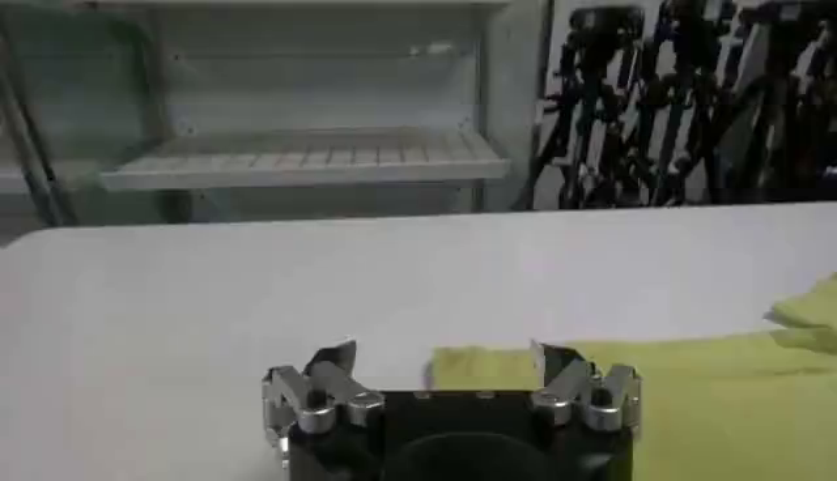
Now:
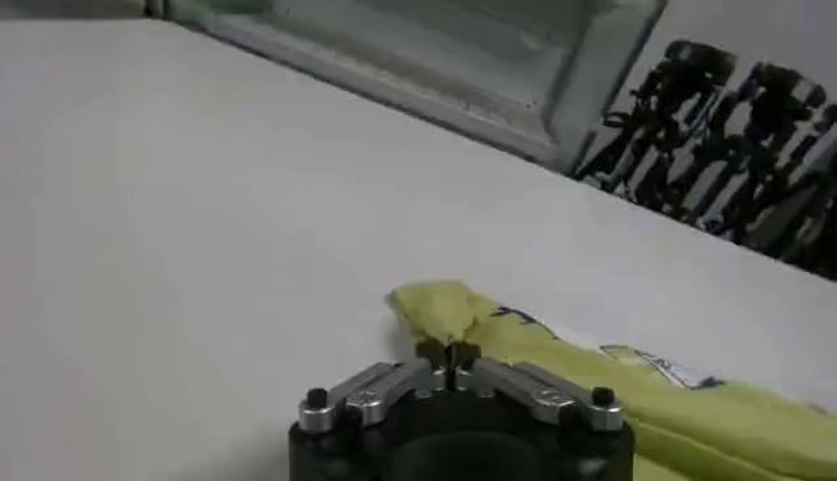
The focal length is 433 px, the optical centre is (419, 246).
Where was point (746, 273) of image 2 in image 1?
[768, 256]
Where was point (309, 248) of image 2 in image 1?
out of view
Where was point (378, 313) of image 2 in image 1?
out of view
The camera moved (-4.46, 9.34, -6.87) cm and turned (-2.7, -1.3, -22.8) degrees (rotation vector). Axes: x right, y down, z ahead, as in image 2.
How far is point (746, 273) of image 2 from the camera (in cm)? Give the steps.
Match in image 1: (768, 256)
Lens distortion: small
Corrected for the turn = (768, 256) rotated by (2.7, 1.3, 22.8) degrees = (754, 374)
Disparity in y = 374 - 273 = 101 px
Pixels from centre = 374 - 246 = 128 px
Depth = (focal length * move down - pixels from centre * move ahead) / disparity = (433 * 9.34 - 128 * (-6.87)) / 101 = (4044.22 - (-879.36)) / 101 = 4923.58 / 101 = 48.7 cm
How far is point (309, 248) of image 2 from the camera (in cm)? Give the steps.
Match in image 1: out of view, so can't triangulate
Estimated depth ~ 26.4 cm
